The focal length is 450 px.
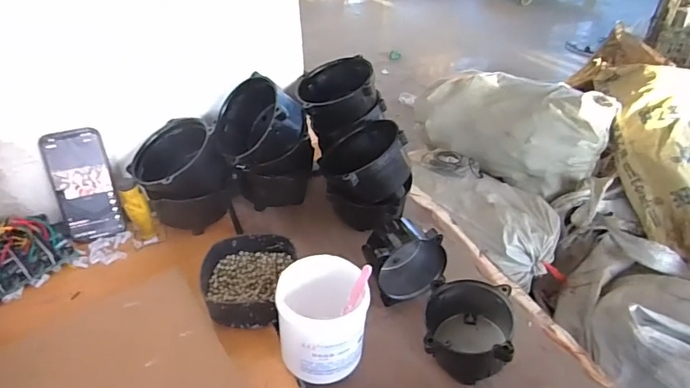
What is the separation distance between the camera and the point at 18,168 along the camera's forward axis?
0.668 meters

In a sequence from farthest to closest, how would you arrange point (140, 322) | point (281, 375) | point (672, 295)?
point (672, 295), point (140, 322), point (281, 375)

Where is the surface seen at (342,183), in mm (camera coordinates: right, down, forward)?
(-4, -15, 643)

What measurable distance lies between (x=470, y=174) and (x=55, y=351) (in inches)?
53.83

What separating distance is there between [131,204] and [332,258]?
316mm

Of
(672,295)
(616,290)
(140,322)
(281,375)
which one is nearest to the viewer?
(281,375)

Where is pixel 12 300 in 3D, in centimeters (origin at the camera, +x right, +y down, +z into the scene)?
(-43.7, 13.9, 59.8)

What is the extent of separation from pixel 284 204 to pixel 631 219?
4.068 ft

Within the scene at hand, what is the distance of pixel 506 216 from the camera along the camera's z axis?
4.553 ft

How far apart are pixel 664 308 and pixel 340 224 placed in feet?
3.307

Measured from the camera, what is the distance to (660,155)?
1417 millimetres

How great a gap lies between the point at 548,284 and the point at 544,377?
1.162 meters

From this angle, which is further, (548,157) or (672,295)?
(548,157)

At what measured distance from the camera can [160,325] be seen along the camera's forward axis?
54.4 centimetres

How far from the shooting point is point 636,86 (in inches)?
62.30

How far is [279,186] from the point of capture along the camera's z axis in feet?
2.434

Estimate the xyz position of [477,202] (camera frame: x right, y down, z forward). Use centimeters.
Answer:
(43.2, 2.7, 148.7)

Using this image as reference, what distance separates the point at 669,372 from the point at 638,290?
0.914 feet

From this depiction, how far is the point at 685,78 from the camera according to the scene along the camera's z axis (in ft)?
4.989

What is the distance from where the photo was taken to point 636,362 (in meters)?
1.085

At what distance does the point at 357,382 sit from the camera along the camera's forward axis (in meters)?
0.498

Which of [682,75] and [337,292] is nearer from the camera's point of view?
[337,292]

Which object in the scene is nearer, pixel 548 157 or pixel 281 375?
pixel 281 375
